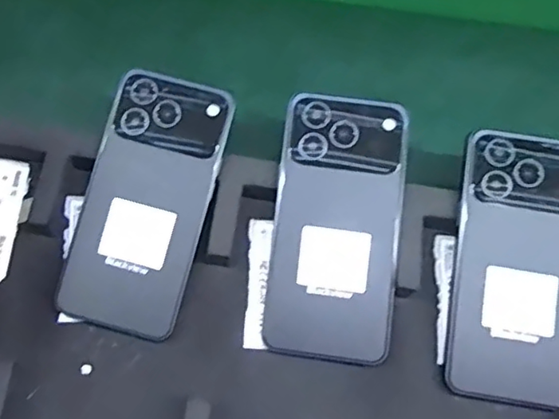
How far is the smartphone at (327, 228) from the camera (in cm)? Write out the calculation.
Edge pixels: (351, 97), (323, 359)
Actual span across the view ~ 16.3 cm
Span in the image = sqrt((351 - 323)**2 + (359 - 97)**2) = 263 px
Focal length ~ 590 px
Depth = focal length * actual span / span in the image = 590 * 16.3 / 263 = 36.6 cm
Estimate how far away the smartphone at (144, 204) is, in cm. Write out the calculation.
Edge pixels: (180, 79), (108, 328)
Actual span across the view ~ 16.3 cm
Span in the image = sqrt((180 - 108)**2 + (328 - 79)**2) = 259 px
Depth = focal length * actual span / span in the image = 590 * 16.3 / 259 = 37.1 cm
